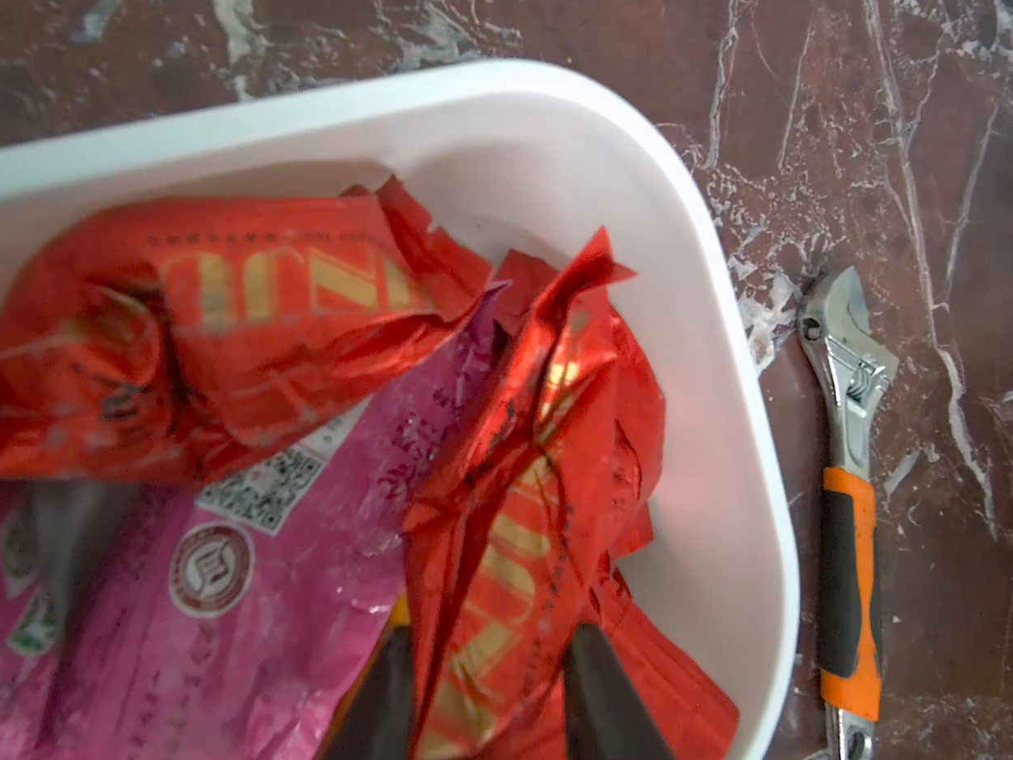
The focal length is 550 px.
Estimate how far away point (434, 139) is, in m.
0.107
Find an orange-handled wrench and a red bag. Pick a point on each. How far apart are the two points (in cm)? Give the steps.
Orange-handled wrench: pixel (855, 365), depth ≈ 23.8 cm
Red bag: pixel (196, 324), depth ≈ 8.1 cm
Gap in the image plane ≈ 20.2 cm
Depth gap = 23.8 - 8.1 = 15.7 cm
Straight-line distance = √(gap in the image plane² + depth gap²) = √(20.2² + 15.7²) = 25.6 cm
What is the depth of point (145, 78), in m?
0.136
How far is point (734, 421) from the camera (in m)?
0.136
